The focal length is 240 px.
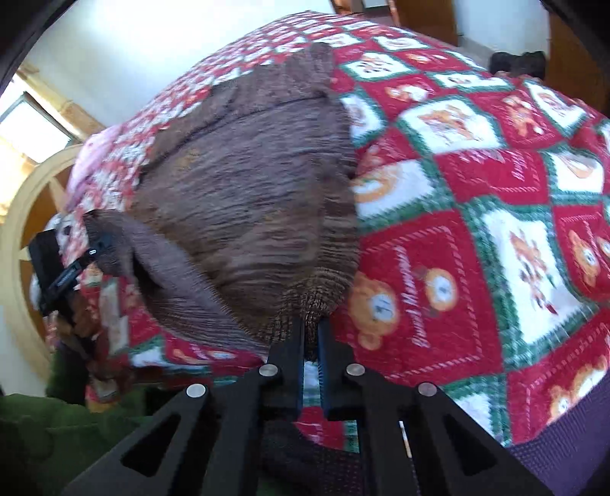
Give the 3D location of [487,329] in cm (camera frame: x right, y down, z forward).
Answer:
(9.1, 3.4, 8.9)

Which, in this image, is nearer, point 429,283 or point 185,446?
point 185,446

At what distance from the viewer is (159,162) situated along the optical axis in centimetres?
36.6

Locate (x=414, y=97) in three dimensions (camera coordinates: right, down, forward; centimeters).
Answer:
(12.6, -19.4, 20.3)

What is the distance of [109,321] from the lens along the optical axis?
0.29 meters

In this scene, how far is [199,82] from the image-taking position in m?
0.55

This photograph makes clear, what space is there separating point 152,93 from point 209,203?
8.417ft

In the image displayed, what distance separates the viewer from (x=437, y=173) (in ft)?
0.43

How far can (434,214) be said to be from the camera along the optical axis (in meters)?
0.12

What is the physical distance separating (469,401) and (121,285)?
45.7cm

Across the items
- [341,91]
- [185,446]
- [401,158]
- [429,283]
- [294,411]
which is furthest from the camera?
[341,91]

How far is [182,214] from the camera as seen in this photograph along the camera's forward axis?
0.27 metres

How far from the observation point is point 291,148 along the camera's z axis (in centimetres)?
23.6

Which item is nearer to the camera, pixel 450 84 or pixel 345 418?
pixel 345 418

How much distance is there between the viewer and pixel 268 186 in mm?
234

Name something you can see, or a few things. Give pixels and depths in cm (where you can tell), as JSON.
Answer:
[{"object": "quilt", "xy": [476, 228], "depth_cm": 10.7}, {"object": "bright window", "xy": [34, 129]}, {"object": "curved pale headboard", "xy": [15, 237]}]

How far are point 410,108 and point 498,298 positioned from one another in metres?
0.19

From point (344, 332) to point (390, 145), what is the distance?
0.15 meters
